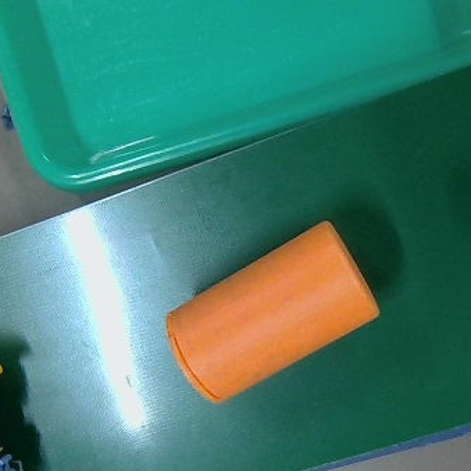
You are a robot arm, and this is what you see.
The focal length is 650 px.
Quick question, how long is the orange cylinder located at (302,296) in mm?

76

Is the orange cylinder located at (302,296) nearer the camera than the green tray located at (127,88), or is it the reverse?

orange cylinder

What's the minimum gripper opening that fits around the orange cylinder located at (302,296) in mm?

43

